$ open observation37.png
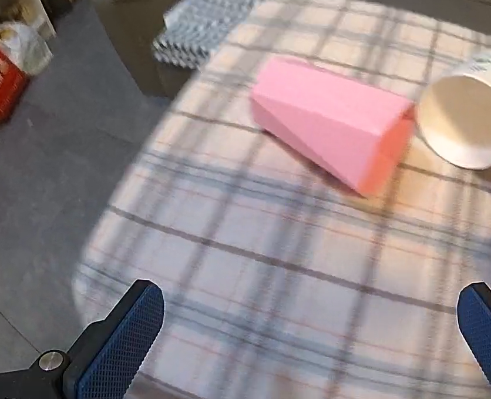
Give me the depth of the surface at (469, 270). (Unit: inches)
7.4 inches
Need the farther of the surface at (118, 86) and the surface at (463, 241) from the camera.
the surface at (118, 86)
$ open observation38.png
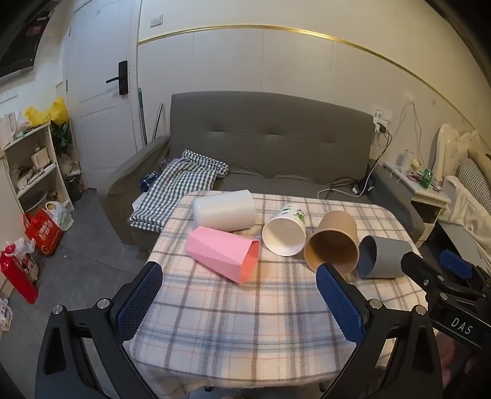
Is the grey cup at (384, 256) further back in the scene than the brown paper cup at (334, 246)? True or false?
false
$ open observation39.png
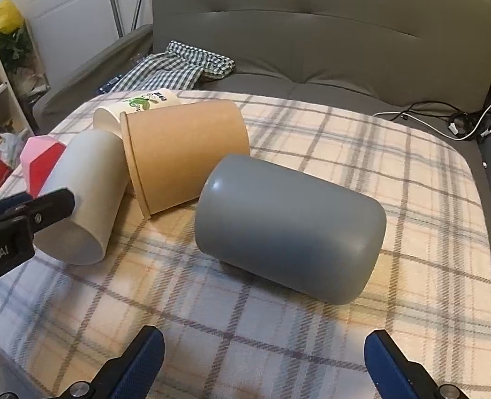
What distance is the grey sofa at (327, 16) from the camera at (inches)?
27.9 inches
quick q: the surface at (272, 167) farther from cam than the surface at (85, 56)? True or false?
false
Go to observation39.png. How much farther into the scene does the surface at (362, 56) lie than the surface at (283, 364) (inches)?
23.0 inches
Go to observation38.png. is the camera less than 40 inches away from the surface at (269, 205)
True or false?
true
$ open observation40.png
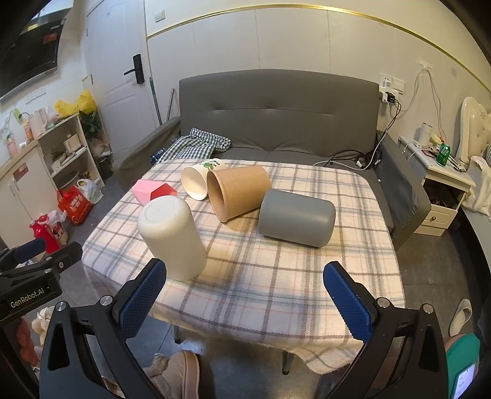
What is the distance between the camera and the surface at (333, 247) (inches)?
10.5 inches
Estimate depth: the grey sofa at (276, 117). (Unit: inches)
35.6 inches
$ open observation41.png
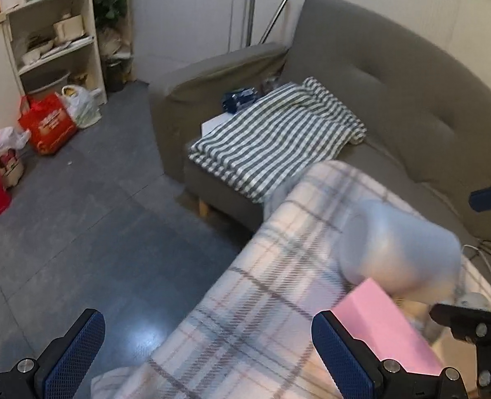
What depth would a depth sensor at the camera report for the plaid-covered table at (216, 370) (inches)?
5.3 inches
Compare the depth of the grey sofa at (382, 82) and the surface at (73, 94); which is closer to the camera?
the grey sofa at (382, 82)
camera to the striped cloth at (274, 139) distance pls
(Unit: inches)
24.9 inches
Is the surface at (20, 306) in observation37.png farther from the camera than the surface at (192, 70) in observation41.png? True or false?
true
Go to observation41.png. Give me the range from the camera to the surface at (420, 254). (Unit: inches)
6.0 inches
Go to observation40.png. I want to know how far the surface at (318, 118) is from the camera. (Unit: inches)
32.9 inches
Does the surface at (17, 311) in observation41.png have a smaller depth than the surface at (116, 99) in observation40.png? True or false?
true
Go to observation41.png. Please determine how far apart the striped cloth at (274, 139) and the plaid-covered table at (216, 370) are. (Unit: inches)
22.4 inches
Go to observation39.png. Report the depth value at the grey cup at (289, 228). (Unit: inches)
5.8 inches
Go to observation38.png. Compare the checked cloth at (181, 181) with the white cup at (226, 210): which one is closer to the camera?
the white cup
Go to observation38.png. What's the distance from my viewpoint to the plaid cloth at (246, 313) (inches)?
8.7 inches
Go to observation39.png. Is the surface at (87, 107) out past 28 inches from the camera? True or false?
false
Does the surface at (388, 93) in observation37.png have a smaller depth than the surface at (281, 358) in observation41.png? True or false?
false
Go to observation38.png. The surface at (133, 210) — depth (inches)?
30.1 inches
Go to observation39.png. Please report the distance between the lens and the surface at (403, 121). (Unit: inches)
27.0 inches
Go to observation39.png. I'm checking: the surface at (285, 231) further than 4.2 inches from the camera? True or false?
true
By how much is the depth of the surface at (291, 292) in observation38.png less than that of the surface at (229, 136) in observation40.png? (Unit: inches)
31.1 inches
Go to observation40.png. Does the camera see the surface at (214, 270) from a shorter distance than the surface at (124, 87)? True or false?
true
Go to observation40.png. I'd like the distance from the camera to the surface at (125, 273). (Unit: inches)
9.6 inches
